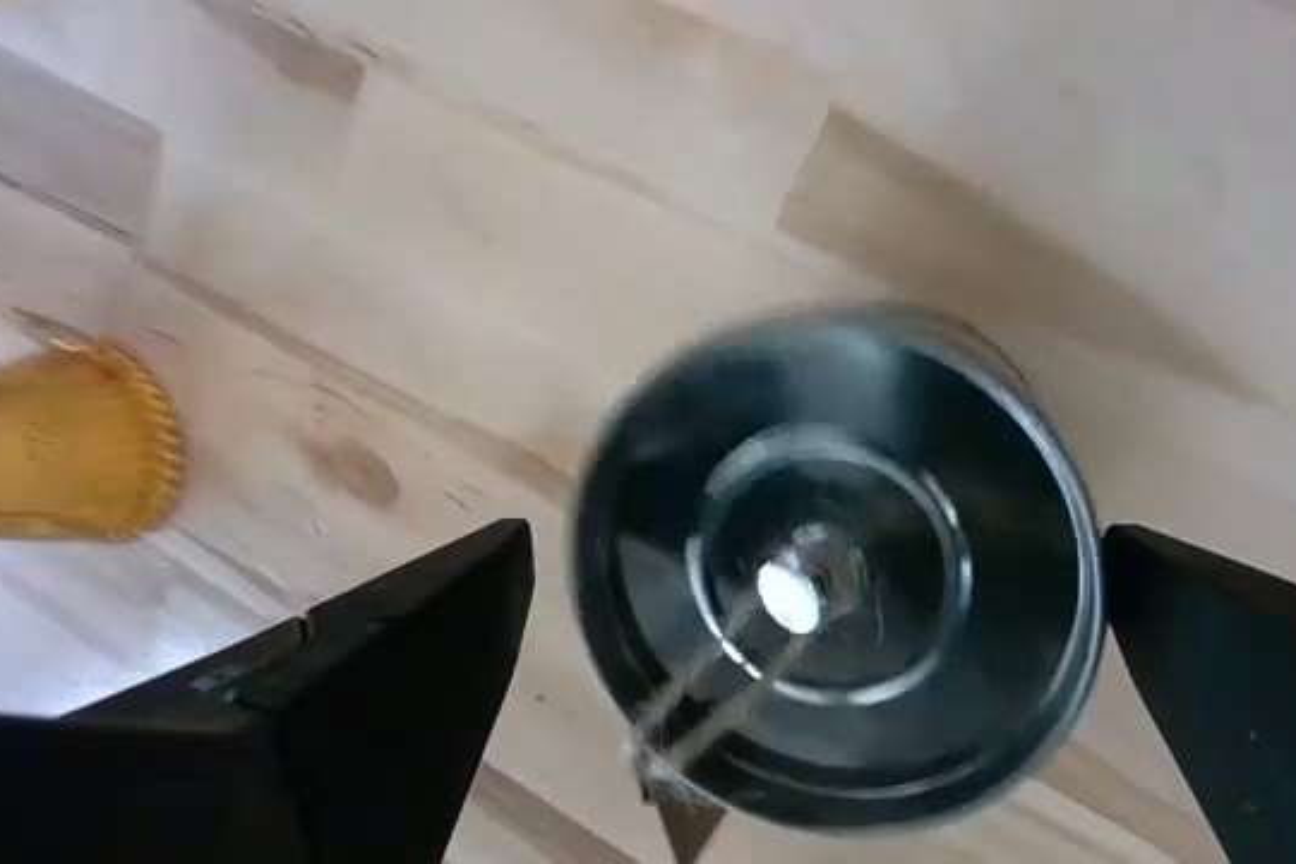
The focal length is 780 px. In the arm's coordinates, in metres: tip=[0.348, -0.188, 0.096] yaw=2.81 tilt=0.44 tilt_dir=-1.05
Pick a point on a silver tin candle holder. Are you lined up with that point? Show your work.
Silver tin candle holder: pixel (838, 577)
Where the gripper would land: (853, 552)
Gap right in the picture ≈ -0.003 m
Gap up in the picture ≈ -0.004 m
Picture right, in the arm's axes = (cos(yaw), sin(yaw)) = (cos(2.81), sin(2.81)) = (-0.946, 0.326)
Picture up, in the arm's axes = (-sin(yaw), cos(yaw)) = (-0.326, -0.946)
Move = gap right · picture right + gap up · picture up = -0.003 · (-0.946, 0.326) + (-0.004) · (-0.326, -0.946) = (0.004, 0.003) m
Target = tip + move = (0.348, -0.188) + (0.004, 0.003) = (0.352, -0.185) m
Distance to move = √(0.004² + 0.003²) = 0.005 m
Lined up (within 0.02 m)? 0.005 < 0.02, so yes
